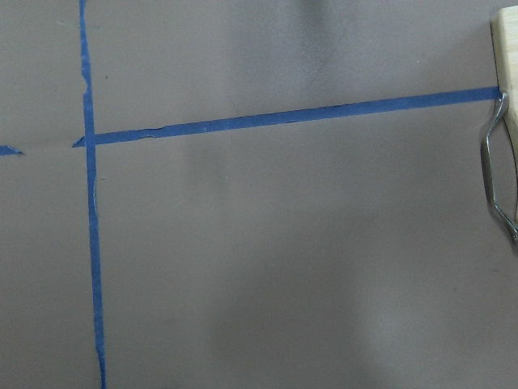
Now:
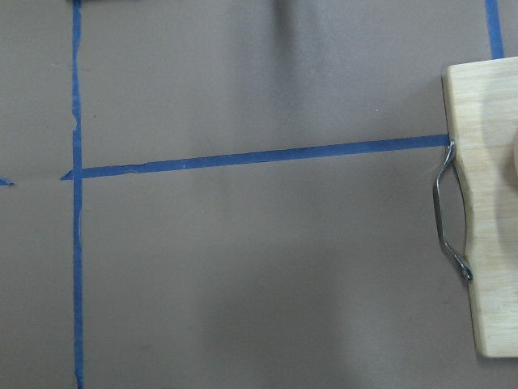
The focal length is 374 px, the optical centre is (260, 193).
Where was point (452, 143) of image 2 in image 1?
[505, 95]
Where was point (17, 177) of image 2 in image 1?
[26, 146]
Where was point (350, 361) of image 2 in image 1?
[388, 334]
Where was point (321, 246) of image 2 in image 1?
[357, 212]
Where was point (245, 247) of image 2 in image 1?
[273, 215]
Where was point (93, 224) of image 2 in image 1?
[109, 194]
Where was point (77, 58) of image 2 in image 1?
[85, 15]
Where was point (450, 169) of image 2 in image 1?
[500, 125]
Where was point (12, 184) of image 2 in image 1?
[21, 153]
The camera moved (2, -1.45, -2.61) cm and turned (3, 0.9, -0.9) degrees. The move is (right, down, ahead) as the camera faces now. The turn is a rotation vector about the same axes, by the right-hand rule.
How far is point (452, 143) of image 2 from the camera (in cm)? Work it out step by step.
Same point in image 1: (505, 95)
Lens distortion: small
With the camera's turn undone = (505, 95) rotated by (-3, -0.9, 0.9) degrees = (495, 120)
Parallax in x = 495 - 452 = 43 px
Pixels from centre = 495 - 260 = 235 px
Depth = (focal length · move right - pixels from centre · move ahead) / parallax = (374 · 2 - 235 · (-2.61)) / 43 = (748 - (-613.35)) / 43 = 1361.35 / 43 = 31.7 cm
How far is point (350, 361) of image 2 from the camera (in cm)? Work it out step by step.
Same point in image 1: (388, 334)
Lens distortion: small
With the camera's turn undone = (388, 334) rotated by (-3, -0.9, 0.9) degrees = (382, 358)
Parallax in x = 382 - 350 = 32 px
Pixels from centre = 382 - 260 = 122 px
Depth = (focal length · move right - pixels from centre · move ahead) / parallax = (374 · 2 - 122 · (-2.61)) / 32 = (748 - (-318.42)) / 32 = 1066.42 / 32 = 33.3 cm
